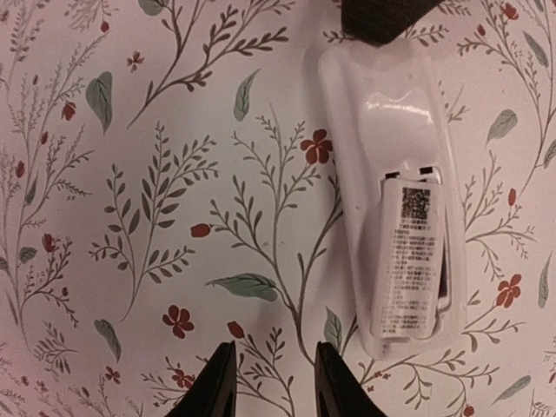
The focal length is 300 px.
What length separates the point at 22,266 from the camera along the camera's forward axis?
0.144 meters

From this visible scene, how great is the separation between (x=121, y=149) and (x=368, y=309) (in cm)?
13.5

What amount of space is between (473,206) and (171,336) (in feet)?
0.522

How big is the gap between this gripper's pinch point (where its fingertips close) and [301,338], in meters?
0.037

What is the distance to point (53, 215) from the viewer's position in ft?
0.453

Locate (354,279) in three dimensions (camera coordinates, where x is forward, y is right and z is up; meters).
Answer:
(0.115, 0.032, -0.030)

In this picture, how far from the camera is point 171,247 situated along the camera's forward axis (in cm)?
13.1

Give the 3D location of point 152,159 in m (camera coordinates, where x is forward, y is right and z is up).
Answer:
(0.129, -0.057, 0.021)

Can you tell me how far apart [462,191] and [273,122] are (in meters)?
0.091

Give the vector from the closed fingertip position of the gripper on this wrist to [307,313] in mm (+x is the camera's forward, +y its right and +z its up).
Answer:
(33, 14, 4)

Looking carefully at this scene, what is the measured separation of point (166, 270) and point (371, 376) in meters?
0.113

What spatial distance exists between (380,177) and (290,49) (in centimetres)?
7.0

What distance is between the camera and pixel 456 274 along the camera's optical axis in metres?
0.103

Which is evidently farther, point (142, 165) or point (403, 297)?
point (142, 165)

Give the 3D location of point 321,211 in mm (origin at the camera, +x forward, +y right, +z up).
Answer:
(123, 19, -3)

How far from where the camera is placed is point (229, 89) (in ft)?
0.407

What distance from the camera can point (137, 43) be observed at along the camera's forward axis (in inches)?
5.02

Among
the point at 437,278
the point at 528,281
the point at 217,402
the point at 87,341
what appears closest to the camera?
the point at 217,402

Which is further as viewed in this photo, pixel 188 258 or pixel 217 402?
pixel 188 258

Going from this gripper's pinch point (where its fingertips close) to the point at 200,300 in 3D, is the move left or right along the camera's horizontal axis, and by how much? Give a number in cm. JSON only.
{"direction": "left", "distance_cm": 3.5}

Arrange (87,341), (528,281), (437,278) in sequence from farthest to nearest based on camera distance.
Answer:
(87,341)
(528,281)
(437,278)

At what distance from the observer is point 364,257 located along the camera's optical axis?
10.7 cm

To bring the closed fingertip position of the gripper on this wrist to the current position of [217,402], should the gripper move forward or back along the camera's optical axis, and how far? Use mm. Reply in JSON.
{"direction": "back", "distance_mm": 29}

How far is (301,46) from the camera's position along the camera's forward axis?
0.120 metres

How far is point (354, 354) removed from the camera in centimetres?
12.5

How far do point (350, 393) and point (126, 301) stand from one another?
0.396ft
